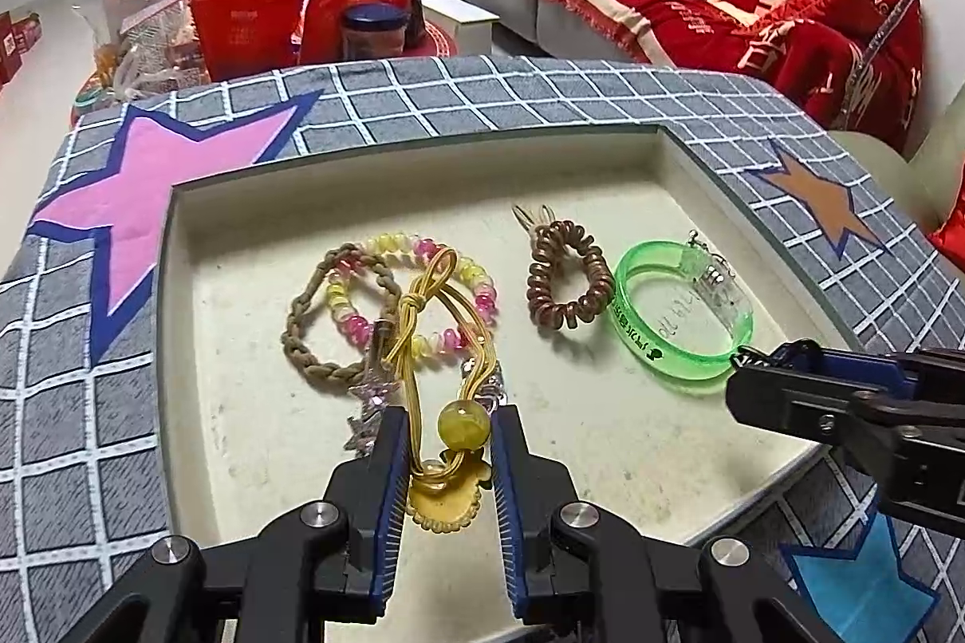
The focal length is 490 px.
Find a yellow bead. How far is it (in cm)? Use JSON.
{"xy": [462, 424], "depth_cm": 11.9}
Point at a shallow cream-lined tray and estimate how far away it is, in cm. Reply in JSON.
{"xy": [254, 441], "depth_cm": 16.4}
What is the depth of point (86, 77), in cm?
152.1
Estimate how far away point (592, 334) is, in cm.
20.9
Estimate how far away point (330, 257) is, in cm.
20.3
